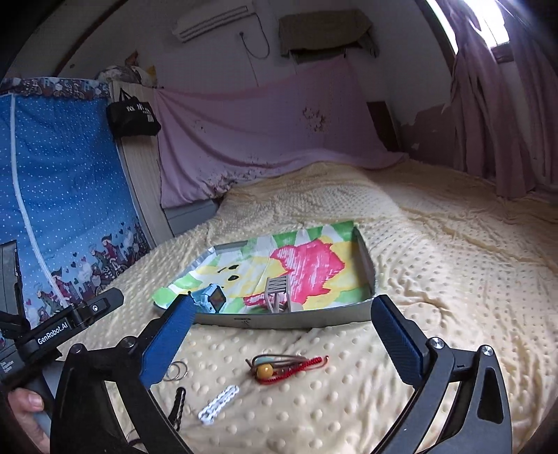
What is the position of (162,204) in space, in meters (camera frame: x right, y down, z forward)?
(-0.877, -0.232, 1.419)

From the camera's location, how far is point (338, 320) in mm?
230

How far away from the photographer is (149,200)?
1.322 meters

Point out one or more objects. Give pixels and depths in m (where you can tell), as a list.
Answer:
- bead (264, 372): 0.188 m
- grey tray (300, 320): 0.237 m
- blue wardrobe cover (62, 175)
- blue watch (211, 300): 0.297 m
- grey clip (279, 293): 0.264 m
- black clip (178, 402): 0.161 m

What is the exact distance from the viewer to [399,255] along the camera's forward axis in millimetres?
327

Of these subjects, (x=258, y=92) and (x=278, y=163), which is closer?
(x=278, y=163)

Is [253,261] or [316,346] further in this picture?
[253,261]

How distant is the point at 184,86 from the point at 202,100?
310 mm

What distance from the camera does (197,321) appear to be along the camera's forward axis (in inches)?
11.04

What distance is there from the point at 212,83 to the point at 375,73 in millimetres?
1409

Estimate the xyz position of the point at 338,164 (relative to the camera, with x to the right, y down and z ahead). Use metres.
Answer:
(0.347, -0.426, 1.203)

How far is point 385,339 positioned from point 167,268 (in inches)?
21.41

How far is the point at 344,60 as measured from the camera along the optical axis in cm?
129.6

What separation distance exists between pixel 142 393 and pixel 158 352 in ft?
0.084

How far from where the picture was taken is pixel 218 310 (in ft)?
1.001

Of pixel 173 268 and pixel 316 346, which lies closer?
pixel 316 346

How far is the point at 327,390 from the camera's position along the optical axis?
0.517ft

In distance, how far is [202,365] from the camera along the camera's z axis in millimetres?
212
